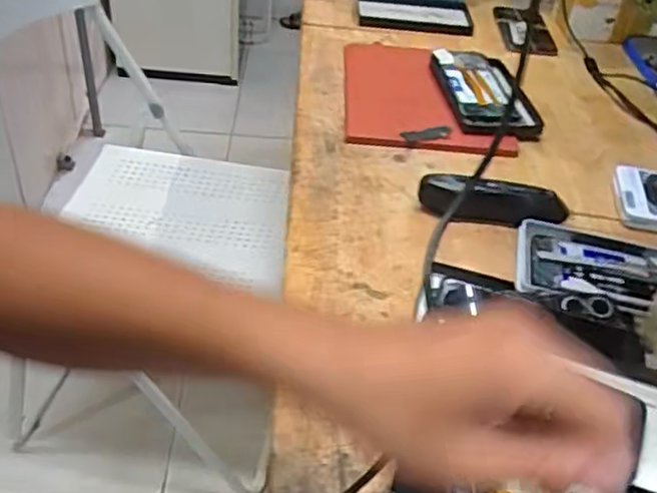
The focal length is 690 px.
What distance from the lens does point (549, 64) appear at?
97.8cm

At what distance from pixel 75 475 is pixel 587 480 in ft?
3.487

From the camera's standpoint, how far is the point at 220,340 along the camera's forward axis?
0.323m

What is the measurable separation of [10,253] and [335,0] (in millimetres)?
795

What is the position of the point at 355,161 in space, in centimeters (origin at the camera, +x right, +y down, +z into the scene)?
(2.8, -9.0, 73.3)

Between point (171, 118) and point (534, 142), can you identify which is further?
point (171, 118)

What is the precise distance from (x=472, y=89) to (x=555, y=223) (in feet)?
0.861

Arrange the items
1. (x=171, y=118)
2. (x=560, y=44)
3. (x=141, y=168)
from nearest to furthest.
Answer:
(x=560, y=44) < (x=141, y=168) < (x=171, y=118)

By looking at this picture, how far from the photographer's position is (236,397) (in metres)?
1.250

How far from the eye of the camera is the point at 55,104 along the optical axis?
177.2 cm

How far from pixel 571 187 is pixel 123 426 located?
864 mm

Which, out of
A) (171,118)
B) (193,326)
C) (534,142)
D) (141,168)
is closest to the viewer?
(193,326)

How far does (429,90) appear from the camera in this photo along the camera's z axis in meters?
0.832

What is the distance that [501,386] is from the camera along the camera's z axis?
27.0cm

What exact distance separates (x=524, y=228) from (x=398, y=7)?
1.682 feet

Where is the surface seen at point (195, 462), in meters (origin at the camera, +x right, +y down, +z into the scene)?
(-0.227, 0.369, 1.177)

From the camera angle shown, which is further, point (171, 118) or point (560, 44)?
point (171, 118)

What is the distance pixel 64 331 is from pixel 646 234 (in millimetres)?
538

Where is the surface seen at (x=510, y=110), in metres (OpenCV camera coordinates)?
(0.206, -0.154, 0.780)

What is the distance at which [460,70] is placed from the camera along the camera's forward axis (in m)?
0.856

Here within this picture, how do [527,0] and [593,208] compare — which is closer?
[593,208]

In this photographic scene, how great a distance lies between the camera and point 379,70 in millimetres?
888

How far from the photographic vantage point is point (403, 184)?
0.699 metres
